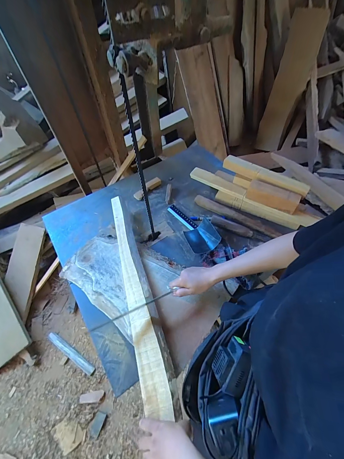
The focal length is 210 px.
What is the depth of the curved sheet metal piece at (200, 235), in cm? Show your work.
Edge pixels: (197, 226), (213, 249)
Actual size ~ 9.1 cm
Size in the image = sqrt((213 - 197)**2 + (249 - 226)**2) = 28 px
Depth = focal length * actual size / size in the image = 210 * 9.1 / 28 = 68.2 cm
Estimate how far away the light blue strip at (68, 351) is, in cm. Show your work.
Edge pixels: (49, 333), (93, 373)
Actual size ~ 32.6 cm
Size in the image = sqrt((93 - 49)**2 + (373 - 333)**2) = 59 px
Depth = focal length * actual size / size in the image = 210 * 32.6 / 59 = 116.0 cm
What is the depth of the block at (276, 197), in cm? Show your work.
Edge pixels: (247, 187), (298, 205)
Actual size ~ 17.6 cm
Size in the image = sqrt((298 - 247)**2 + (205 - 187)**2) = 54 px
Depth = focal length * actual size / size in the image = 210 * 17.6 / 54 = 68.4 cm
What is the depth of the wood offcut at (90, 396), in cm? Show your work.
Edge pixels: (79, 399), (104, 395)
Actual size ~ 12.7 cm
Size in the image = sqrt((104 - 79)**2 + (399 - 395)**2) = 25 px
Depth = focal length * actual size / size in the image = 210 * 12.7 / 25 = 106.7 cm
